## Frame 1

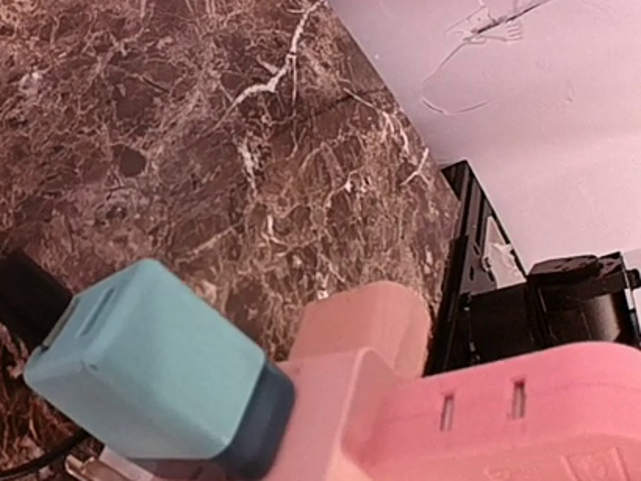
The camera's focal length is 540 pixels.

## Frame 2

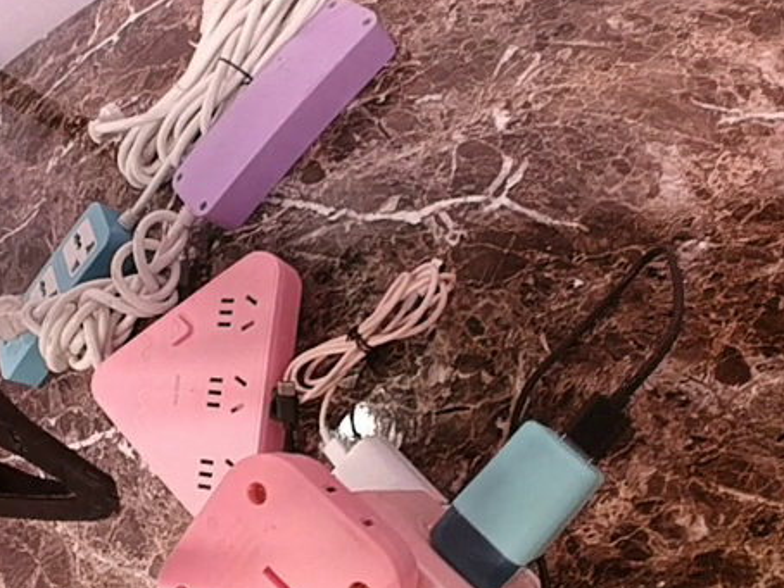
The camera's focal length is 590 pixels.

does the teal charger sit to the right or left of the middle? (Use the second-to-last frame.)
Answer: Left.
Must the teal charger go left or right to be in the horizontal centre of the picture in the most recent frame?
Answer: Left.
